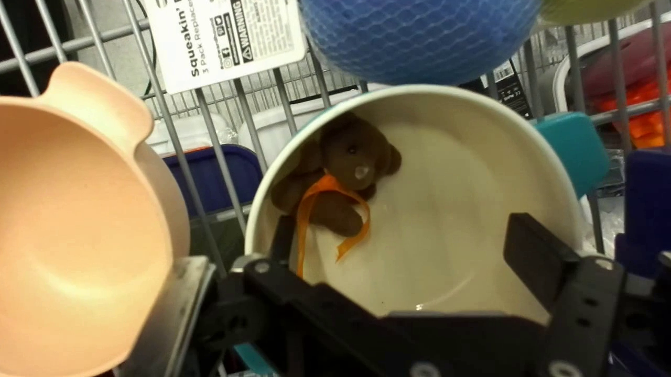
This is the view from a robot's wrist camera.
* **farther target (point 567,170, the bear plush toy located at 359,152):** The bear plush toy located at 359,152.
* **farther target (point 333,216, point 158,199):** Point 333,216.
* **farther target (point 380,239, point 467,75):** Point 380,239.
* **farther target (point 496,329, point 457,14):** Point 457,14.
